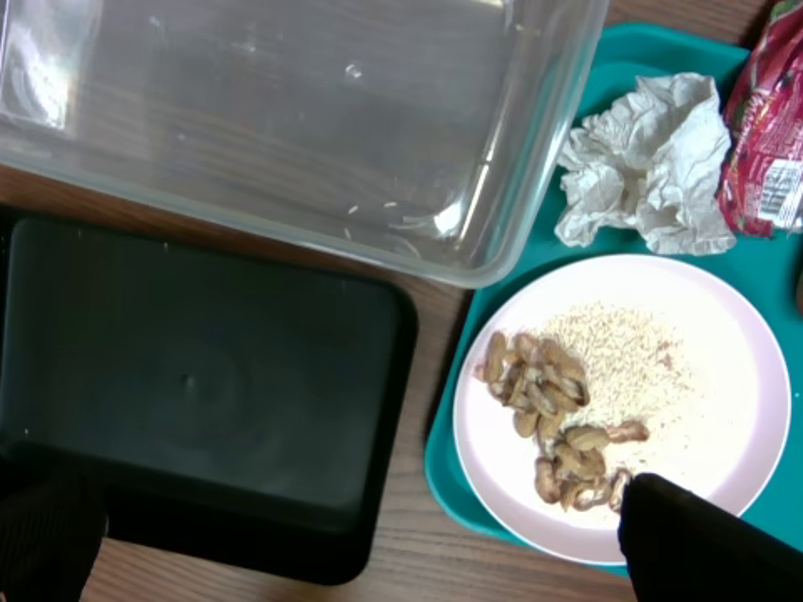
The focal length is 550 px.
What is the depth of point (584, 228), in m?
0.278
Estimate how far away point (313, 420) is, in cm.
34.5
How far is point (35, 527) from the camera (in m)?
0.076
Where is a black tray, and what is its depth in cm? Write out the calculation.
Position in the image: (174, 368)
Endpoints: (129, 540), (188, 245)
Size in pixels = sqrt((188 - 129)^2 + (540 - 245)^2) = 301 px
Real size: about 18.6 cm
Distance from the camera = focal length * real size / size in pixels = 550 * 18.6 / 301 = 34.0 cm
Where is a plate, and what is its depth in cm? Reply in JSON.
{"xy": [654, 285], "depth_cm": 30.4}
